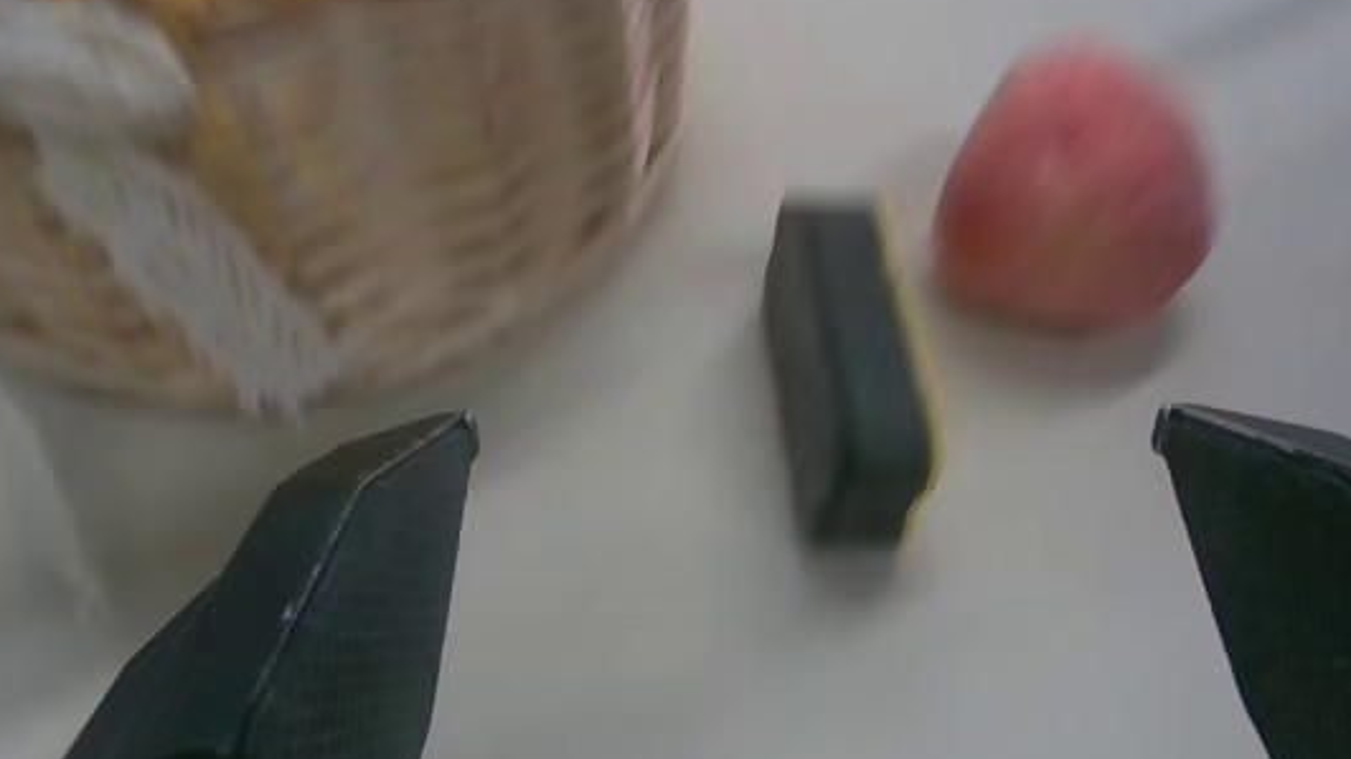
Q1. Figure out the length of the block.
A1. About 75 millimeters.

Q2. Range to the block?
A2. About 187 millimeters.

